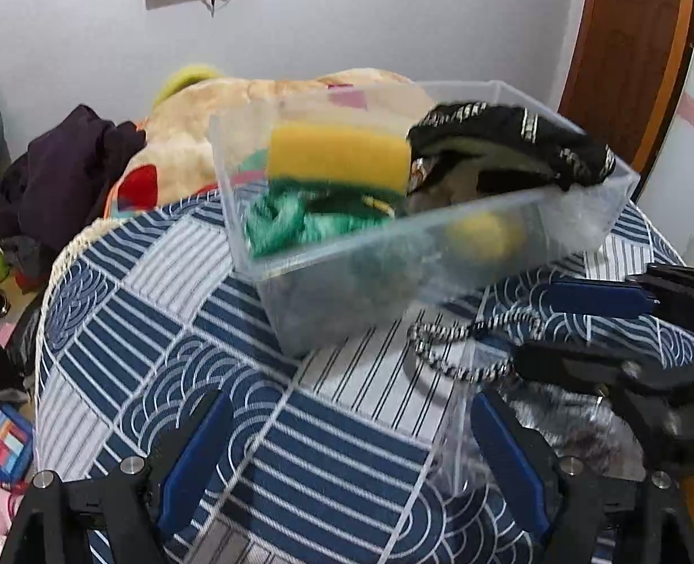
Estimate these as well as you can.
Please tell me whether the green knitted cloth at <290, 219> or the yellow ball at <483, 233> is farther from the camera.
1) the yellow ball
2) the green knitted cloth
1)
From where the camera stands, is the blue patterned tablecloth at <296, 446> or the point at <105, 257> closer?
1) the blue patterned tablecloth at <296, 446>
2) the point at <105, 257>
1)
Between the green knitted cloth at <290, 219> and the yellow sponge at <339, 154>, what's the distance?
1) 39 millimetres
2) 23 millimetres
1)
Camera-to-point at <291, 72> range?
1) 126 millimetres
2) 275 millimetres
3) 1311 millimetres
4) 601 millimetres
3)
Between the point at <480, 356> and the yellow sponge at <339, 154>, what's closest to the camera?
1) the point at <480, 356>
2) the yellow sponge at <339, 154>
2)
Give me the depth of the point at <327, 481>.
1) 133 millimetres
2) 61 millimetres
1)
